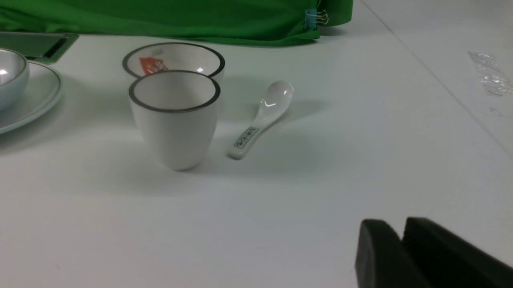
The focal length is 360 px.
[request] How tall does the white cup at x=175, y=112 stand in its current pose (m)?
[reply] 0.081 metres
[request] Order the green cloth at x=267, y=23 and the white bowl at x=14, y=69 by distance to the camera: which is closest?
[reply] the white bowl
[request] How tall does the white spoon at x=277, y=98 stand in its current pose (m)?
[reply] 0.027 metres
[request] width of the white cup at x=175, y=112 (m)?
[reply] 0.069 metres
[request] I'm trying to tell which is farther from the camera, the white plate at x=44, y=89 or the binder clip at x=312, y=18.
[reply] the binder clip
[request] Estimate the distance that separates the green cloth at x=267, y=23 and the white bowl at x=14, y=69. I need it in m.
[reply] 0.376 metres
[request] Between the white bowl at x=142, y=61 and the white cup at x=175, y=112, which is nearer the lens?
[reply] the white cup
